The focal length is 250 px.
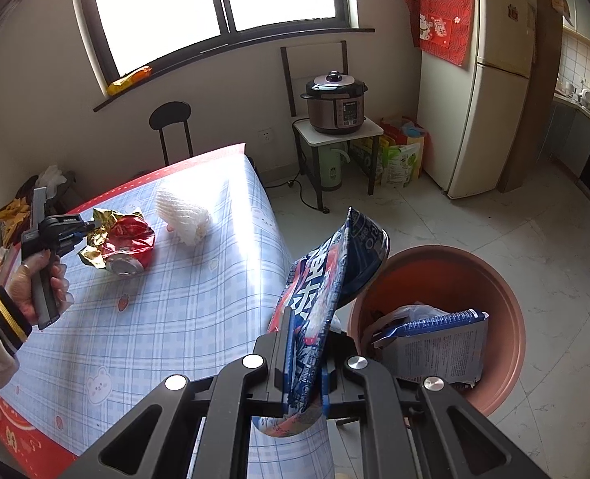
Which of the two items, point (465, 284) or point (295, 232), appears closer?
point (465, 284)

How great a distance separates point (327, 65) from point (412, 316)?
4.464ft

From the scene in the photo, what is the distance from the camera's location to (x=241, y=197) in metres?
0.40

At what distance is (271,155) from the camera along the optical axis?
1508 mm

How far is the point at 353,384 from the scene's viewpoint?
68 mm

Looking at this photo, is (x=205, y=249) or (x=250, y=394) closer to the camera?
(x=250, y=394)

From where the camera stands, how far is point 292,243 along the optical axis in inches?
50.80

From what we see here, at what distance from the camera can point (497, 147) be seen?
103.1 cm

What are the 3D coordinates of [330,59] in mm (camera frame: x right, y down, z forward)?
(184, -999, 1120)

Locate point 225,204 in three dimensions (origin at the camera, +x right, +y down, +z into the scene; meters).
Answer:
(-0.114, -0.058, 0.397)

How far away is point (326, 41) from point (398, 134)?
2.297 ft

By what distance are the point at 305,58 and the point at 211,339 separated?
4.523 feet

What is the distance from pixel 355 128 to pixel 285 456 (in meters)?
1.21

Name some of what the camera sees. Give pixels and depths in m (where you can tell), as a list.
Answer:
- blue snack bag [329,275]
- terracotta trash tub [500,299]: 0.270 m
- gold wrapper [101,239]: 0.349 m
- fridge [480,87]: 0.748 m
- blue spiral notebook [439,336]: 0.273 m
- black stool [170,115]: 0.970 m

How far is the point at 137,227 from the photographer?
1.188ft

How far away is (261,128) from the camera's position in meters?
1.36

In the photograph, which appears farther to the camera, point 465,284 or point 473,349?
point 465,284

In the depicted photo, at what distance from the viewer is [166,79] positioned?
0.96 m
